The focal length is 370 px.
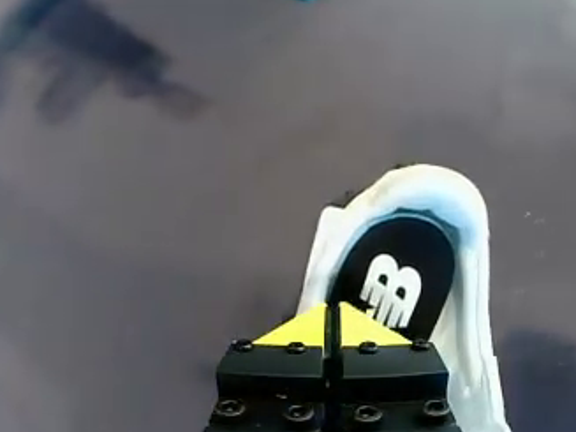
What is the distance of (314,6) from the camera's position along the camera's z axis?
30.4 cm

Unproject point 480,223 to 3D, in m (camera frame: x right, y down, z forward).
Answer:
(0.077, 0.004, 0.136)

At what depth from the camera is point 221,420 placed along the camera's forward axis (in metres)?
0.070

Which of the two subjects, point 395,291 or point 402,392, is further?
point 395,291

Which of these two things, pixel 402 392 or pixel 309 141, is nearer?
pixel 402 392

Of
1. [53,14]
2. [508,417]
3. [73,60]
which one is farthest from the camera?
[53,14]

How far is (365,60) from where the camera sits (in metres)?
0.285

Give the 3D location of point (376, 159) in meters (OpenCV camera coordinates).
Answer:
(0.064, -0.041, 0.262)

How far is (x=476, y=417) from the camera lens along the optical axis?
12.6 cm

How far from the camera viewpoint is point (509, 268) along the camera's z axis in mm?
236

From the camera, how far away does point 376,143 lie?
0.871 feet

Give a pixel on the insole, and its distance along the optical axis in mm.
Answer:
(391, 275), 155 mm

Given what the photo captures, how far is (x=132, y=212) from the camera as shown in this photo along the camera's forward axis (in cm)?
25.8

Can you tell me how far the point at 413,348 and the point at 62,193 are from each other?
0.935ft

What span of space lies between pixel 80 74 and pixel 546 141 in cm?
43.2

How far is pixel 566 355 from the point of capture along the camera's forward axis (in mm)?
215

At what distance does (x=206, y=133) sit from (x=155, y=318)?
0.140 meters

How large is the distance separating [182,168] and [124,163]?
2.00 inches
